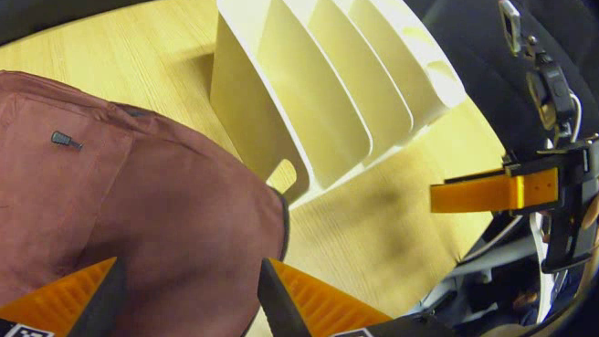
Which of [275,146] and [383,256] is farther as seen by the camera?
[383,256]

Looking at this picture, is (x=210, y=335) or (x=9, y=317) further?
(x=210, y=335)

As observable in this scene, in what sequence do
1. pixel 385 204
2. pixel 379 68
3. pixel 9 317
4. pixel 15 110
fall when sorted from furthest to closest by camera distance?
pixel 385 204
pixel 379 68
pixel 15 110
pixel 9 317

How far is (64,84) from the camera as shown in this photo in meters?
0.21

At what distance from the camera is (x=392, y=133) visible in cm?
38.0

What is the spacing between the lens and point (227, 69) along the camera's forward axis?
0.31m

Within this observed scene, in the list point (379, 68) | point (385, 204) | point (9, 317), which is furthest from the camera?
point (385, 204)

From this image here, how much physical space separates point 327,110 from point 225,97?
0.13 metres

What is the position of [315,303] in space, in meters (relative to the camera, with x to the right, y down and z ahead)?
(0.011, 0.062, 0.110)

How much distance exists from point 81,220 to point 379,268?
14.90 inches

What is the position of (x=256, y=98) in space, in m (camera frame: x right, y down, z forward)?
(-0.040, -0.078, 0.278)

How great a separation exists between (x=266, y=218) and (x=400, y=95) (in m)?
0.23

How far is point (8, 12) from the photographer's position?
22.4 cm

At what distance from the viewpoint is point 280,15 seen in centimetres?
31.3

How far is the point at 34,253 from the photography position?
165mm

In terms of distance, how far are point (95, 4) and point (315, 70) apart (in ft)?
1.41

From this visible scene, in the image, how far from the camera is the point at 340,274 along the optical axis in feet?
1.20

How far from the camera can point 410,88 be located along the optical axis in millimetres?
404

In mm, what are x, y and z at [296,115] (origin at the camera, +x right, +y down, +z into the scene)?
(-2, -81, 398)

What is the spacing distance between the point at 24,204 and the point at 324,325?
26.8 cm

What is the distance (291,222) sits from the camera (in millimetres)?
367

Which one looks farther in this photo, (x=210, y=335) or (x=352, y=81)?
(x=352, y=81)

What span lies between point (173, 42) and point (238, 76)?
0.785ft
